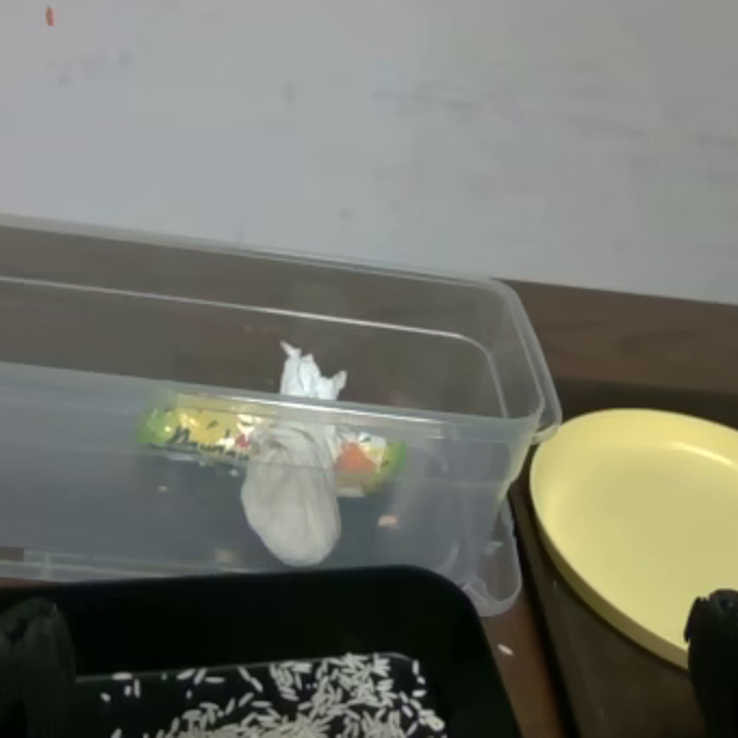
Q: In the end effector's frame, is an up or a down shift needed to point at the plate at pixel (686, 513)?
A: down
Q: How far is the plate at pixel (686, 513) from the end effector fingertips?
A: roughly 0.329 metres
